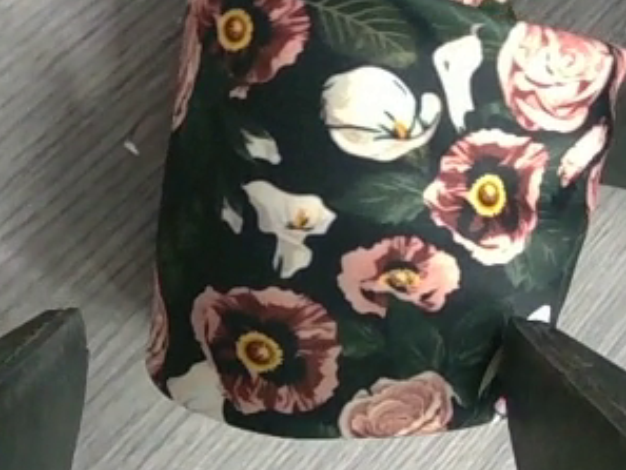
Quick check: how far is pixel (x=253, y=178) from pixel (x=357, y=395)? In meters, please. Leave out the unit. 0.036
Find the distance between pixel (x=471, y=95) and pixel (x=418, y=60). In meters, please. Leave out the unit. 0.010
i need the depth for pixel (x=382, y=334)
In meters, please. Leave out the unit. 0.136
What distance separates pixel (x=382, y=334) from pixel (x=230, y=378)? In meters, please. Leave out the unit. 0.024
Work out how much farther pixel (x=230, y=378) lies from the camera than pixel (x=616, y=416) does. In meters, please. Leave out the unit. 0.042
